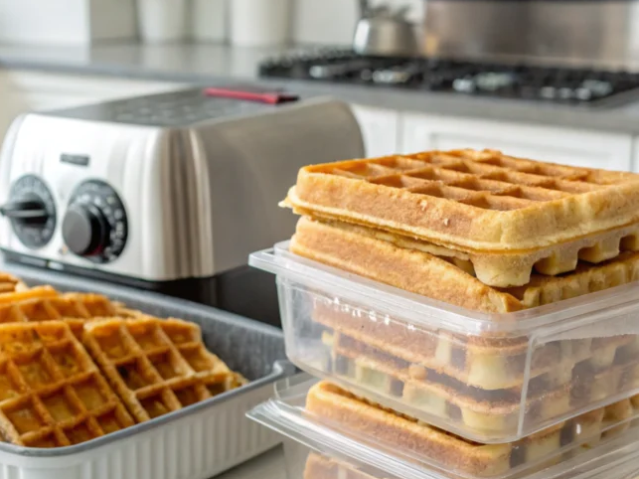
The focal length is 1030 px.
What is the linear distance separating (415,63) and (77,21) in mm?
1291

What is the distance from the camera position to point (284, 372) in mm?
833

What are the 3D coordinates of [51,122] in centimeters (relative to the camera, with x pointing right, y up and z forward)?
(-30, 13, 112)

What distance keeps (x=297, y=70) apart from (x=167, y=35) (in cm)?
107

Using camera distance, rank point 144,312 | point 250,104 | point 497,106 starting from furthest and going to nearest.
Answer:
point 497,106, point 250,104, point 144,312

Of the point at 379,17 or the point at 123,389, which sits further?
the point at 379,17

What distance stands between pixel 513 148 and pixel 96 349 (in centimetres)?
161

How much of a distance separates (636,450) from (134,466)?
0.36 meters

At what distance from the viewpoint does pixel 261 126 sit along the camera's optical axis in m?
1.18

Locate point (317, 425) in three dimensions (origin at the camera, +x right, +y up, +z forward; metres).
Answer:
(0.00, -0.13, 0.73)

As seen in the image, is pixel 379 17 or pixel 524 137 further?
pixel 379 17

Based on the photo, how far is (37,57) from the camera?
10.0ft

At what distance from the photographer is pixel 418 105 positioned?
2.39 metres

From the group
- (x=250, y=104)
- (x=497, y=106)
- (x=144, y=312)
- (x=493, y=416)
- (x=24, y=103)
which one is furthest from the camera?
(x=24, y=103)

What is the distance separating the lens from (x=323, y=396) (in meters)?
0.73

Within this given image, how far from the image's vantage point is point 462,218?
0.63 metres

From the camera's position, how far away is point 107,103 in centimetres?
124

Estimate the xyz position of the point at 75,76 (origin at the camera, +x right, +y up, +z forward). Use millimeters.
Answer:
(-705, 472, 2946)

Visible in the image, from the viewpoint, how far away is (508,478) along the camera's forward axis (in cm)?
66

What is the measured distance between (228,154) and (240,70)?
1.77m

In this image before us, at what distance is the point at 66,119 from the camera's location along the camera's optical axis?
3.68ft

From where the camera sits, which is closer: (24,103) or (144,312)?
(144,312)

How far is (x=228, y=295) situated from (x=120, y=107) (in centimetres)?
28
